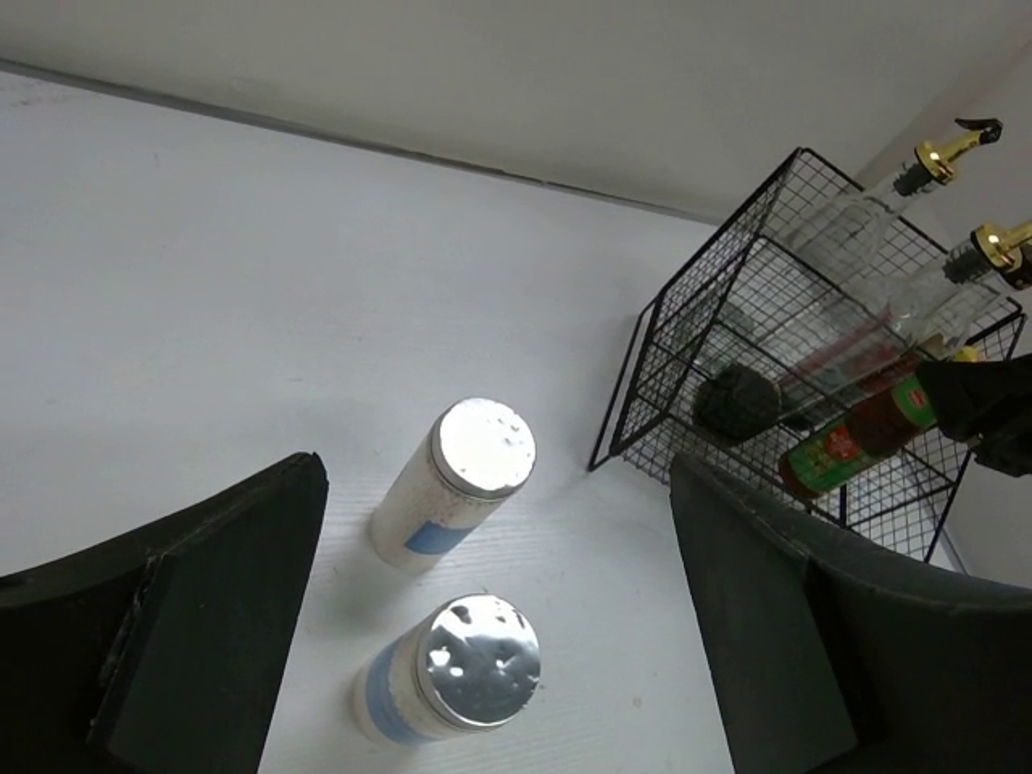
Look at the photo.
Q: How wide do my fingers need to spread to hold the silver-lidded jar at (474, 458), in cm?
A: ~5.5 cm
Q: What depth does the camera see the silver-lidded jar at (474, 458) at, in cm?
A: ~33.1 cm
